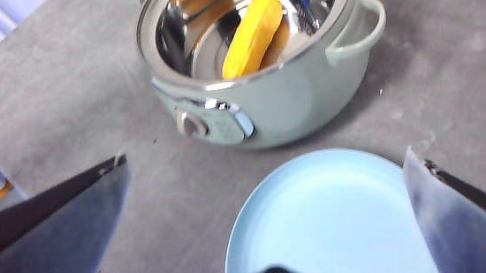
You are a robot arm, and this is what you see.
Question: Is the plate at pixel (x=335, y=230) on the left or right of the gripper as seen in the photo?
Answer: right

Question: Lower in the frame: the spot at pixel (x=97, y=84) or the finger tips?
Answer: The finger tips.

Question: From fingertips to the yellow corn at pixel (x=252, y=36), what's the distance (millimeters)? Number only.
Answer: 325

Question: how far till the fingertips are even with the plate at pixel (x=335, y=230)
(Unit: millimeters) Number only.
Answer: 187

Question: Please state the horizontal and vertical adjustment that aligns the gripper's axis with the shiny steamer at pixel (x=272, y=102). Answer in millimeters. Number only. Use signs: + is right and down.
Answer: [3, 73]

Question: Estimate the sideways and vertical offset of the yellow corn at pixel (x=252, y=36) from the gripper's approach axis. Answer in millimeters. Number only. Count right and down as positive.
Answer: [-20, 35]

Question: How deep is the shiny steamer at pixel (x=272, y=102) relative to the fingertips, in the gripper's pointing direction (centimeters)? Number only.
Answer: 22.1

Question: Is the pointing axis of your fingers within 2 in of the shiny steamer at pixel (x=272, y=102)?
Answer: No.

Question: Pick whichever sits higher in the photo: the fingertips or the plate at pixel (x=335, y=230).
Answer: The fingertips.

